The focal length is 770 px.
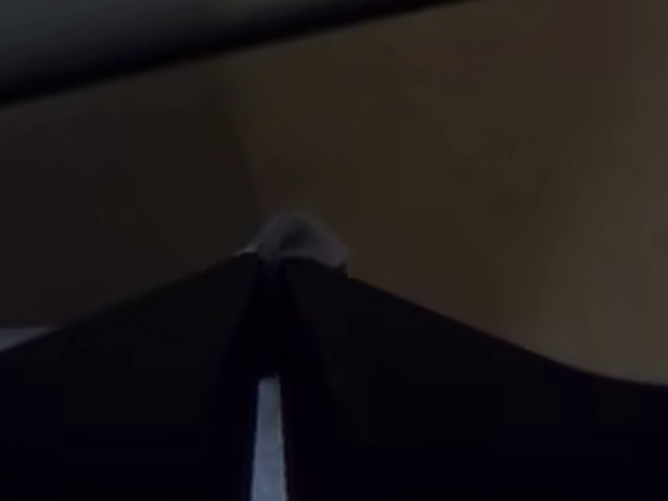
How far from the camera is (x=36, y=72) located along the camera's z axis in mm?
231

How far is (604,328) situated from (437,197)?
0.198 ft

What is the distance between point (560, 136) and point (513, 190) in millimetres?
21

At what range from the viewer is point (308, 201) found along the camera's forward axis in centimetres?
21.2

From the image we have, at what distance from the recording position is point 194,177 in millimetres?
214

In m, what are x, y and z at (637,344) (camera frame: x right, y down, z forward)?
(0.084, 0.029, 0.203)

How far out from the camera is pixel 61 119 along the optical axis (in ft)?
0.718

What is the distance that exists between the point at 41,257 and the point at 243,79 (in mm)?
80

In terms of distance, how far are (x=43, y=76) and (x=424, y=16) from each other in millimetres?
124

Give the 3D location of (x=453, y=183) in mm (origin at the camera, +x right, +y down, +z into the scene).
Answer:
(33, -18, 212)

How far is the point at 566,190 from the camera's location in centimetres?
21.0

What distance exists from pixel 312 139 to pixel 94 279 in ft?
0.242

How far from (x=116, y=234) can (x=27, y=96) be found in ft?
0.180

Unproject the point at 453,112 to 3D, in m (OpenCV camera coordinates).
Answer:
(0.034, -0.039, 0.215)

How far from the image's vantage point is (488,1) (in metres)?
0.221

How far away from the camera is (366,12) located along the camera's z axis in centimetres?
23.4

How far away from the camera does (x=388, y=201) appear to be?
212mm

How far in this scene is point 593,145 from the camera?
0.696ft
